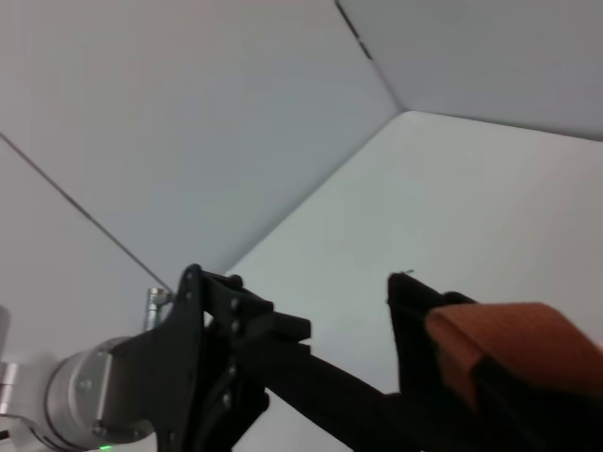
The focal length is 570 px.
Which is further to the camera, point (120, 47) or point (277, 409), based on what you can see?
point (120, 47)

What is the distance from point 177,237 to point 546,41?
469 mm

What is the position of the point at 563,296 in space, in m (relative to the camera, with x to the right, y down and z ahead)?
(0.189, 0.051, 0.426)

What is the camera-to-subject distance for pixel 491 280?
479 mm

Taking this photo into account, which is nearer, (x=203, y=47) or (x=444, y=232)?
(x=444, y=232)

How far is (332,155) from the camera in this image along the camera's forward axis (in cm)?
78.3

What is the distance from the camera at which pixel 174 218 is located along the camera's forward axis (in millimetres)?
714

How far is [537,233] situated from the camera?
485mm

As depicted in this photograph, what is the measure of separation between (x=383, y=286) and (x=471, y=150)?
7.64 inches

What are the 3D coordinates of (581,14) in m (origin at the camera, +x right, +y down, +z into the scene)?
(0.203, -0.158, 0.426)

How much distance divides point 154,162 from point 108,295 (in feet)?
0.571

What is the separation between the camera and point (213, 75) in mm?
680

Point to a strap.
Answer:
(509, 349)

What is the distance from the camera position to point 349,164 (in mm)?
780

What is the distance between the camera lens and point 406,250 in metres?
0.573

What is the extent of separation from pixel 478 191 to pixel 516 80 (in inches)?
4.37

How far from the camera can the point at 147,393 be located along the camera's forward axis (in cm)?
21.9

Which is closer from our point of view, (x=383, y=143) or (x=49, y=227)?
(x=49, y=227)
